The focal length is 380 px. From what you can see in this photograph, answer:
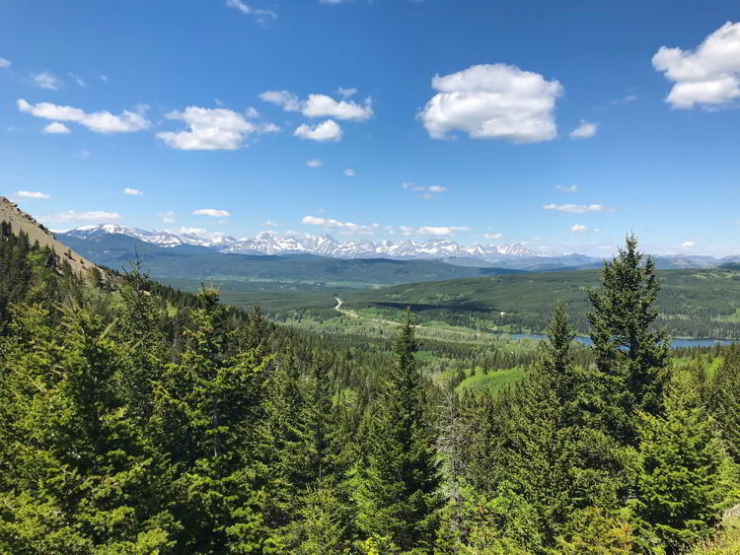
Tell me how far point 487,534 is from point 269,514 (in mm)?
23483

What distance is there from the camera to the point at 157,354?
96.3 ft

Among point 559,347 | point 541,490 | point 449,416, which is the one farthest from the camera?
point 449,416

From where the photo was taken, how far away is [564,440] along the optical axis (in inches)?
931

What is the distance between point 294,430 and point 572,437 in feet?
69.3

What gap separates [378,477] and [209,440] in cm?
1306

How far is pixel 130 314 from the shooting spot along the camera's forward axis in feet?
109

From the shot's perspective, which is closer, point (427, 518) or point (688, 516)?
point (688, 516)

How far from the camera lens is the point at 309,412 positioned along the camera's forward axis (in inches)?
1308

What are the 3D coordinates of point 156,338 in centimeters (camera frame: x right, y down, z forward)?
(-1825, 523, 3256)

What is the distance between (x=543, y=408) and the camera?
26641mm

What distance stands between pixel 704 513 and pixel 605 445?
217 inches

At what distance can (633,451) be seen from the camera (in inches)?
846

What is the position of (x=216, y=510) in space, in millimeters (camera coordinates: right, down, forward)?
(-8529, 12944, 21188)

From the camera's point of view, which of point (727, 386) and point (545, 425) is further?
point (727, 386)

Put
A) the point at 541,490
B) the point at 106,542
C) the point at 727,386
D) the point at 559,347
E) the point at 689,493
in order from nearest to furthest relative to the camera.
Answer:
the point at 106,542, the point at 689,493, the point at 541,490, the point at 559,347, the point at 727,386

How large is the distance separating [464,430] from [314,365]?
1883 cm

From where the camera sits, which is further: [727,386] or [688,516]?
[727,386]

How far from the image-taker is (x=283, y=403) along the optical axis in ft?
127

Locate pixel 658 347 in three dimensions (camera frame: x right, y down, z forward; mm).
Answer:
(18823, 4569, 24859)

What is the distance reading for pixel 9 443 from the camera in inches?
991

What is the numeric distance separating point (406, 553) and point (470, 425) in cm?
2617

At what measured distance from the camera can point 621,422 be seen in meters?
24.6
